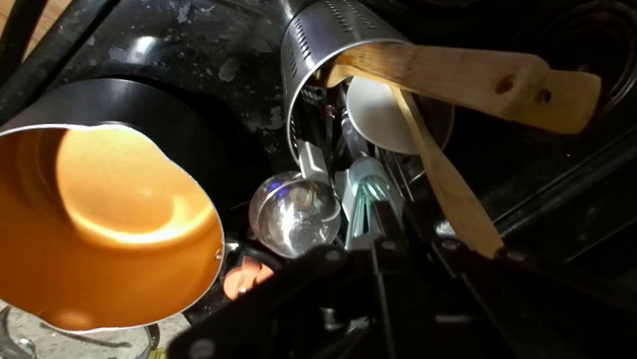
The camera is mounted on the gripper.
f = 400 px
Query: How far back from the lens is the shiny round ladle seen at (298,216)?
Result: Approx. 10.8 in.
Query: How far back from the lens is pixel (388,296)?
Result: Approx. 3.7 in.
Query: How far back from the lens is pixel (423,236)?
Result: Approx. 5.4 in.
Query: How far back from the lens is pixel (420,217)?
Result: Approx. 5.9 in.
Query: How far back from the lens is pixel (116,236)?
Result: Approx. 19.3 in.
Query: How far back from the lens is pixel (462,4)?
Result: Approx. 16.3 in.
